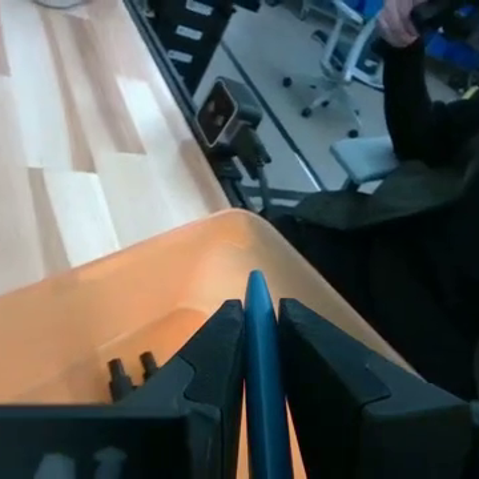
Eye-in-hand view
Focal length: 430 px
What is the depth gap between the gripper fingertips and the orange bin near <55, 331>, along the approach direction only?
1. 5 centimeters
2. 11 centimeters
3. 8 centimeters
1. 5 centimeters
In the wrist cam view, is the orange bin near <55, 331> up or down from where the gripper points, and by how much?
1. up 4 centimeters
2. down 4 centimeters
2. down 4 centimeters
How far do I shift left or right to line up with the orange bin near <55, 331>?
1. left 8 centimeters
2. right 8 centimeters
1. left 8 centimeters
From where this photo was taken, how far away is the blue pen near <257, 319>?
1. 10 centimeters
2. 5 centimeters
1. 10 centimeters
